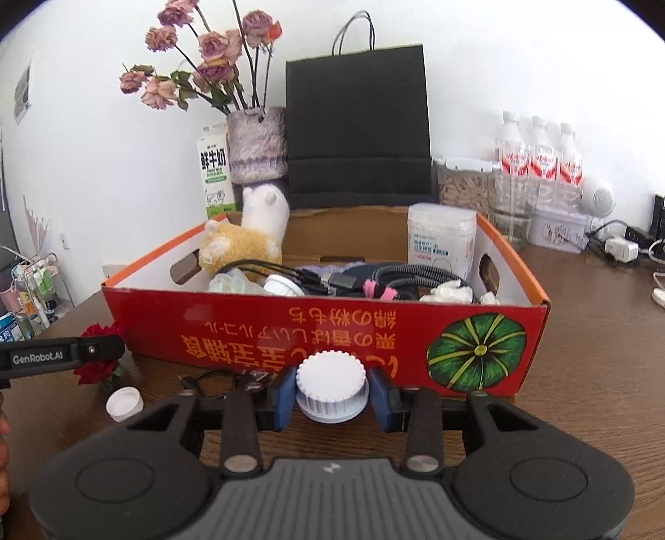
What's the depth of the spot at [201, 307] in this frame? Use a full sentence. -> The distance between the camera and the spot at [201, 307] comes out to 0.185 meters.
What's the depth of the spot at [279, 126] in this frame? Use a full sentence. -> The distance between the camera and the spot at [279, 126] comes out to 0.511 meters.
What's the depth of the spot at [456, 72] in this frame? Use a full sentence. -> The distance between the camera and the spot at [456, 72] comes out to 0.432 meters.
What's the depth of the spot at [499, 325] in this frame? Use a full sentence. -> The distance between the camera and the spot at [499, 325] comes out to 0.147 meters.
What's the depth of the spot at [560, 416] in this frame? Use a full sentence. -> The distance between the camera and the spot at [560, 416] comes out to 0.149 meters.
What's the depth of the spot at [429, 403] in this frame? Use a full sentence. -> The distance between the camera and the spot at [429, 403] comes out to 0.082 meters.
How long would a straight line from the spot at [560, 416] to the spot at [429, 403] be? Use a full sentence. -> The spot at [560, 416] and the spot at [429, 403] are 0.144 meters apart.
